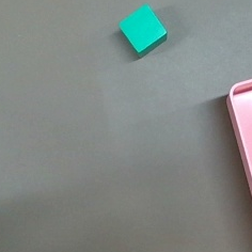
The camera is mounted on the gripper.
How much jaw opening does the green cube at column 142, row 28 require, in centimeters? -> My estimate is 5.2 cm.
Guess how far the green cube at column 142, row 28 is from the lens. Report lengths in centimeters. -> It's roughly 56.7 cm from the lens.
